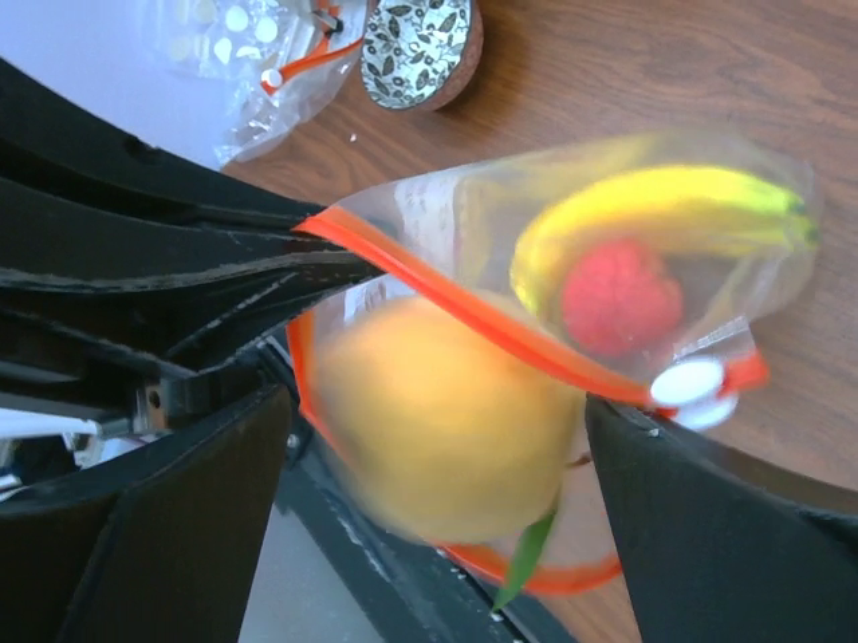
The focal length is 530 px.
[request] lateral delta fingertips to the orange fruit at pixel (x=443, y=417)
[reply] 0.2 cm right
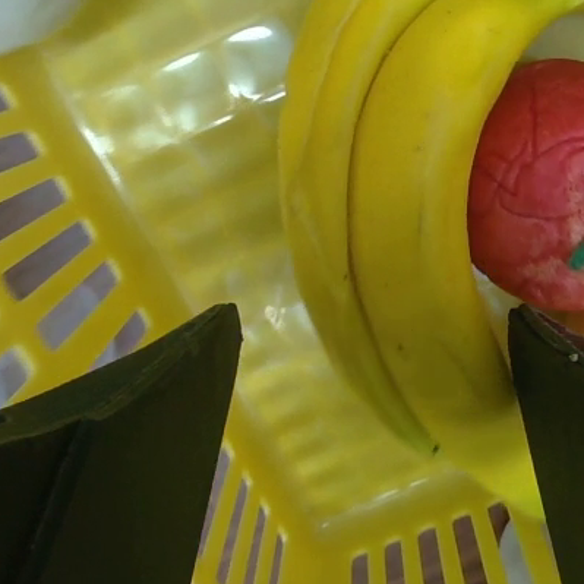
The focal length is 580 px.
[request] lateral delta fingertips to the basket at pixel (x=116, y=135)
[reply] 7.8 cm left
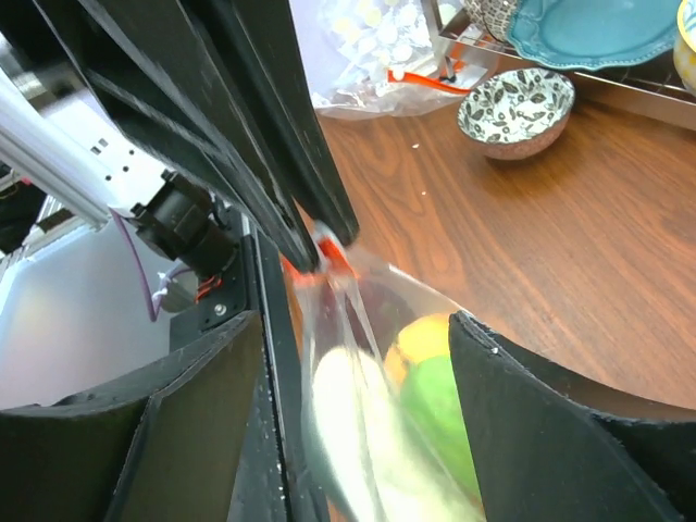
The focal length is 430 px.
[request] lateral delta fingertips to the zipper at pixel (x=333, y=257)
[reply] 0.6 cm left
